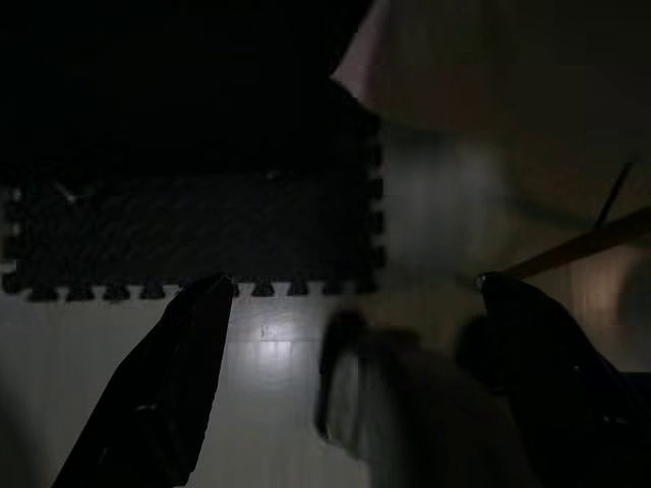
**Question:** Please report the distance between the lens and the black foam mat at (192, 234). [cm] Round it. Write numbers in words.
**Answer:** sixty-four centimetres

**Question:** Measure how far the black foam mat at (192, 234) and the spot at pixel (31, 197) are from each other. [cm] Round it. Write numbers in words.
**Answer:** twenty-six centimetres

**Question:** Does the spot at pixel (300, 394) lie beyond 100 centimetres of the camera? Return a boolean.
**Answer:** false

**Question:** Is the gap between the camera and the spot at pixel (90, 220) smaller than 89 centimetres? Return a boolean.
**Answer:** true

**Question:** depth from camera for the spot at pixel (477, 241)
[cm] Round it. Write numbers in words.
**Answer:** sixty-nine centimetres

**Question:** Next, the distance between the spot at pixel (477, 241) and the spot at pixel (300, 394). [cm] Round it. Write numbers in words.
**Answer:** thirty-eight centimetres

